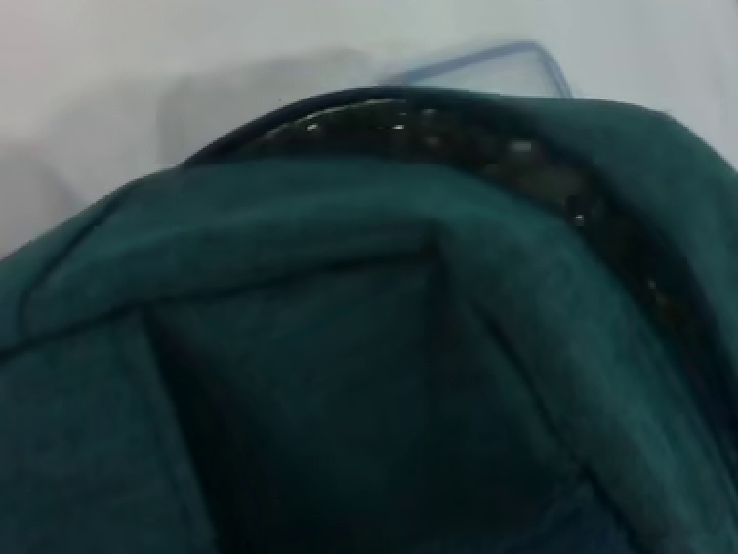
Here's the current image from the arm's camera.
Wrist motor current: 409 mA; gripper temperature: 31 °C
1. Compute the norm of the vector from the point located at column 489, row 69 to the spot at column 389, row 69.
0.075 metres.
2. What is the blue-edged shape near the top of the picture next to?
It is next to the top edge of the green bag, partly hidden behind it.
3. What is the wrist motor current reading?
409 mA
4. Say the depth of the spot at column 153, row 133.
0.352 metres.
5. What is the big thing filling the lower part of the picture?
A dark green fabric bag
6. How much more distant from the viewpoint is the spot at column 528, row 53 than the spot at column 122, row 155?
0.208 metres.
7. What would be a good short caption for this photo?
A blurry close-up of a partly open dark green bag against a pale background.
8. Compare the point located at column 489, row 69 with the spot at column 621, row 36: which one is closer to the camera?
The point located at column 489, row 69.
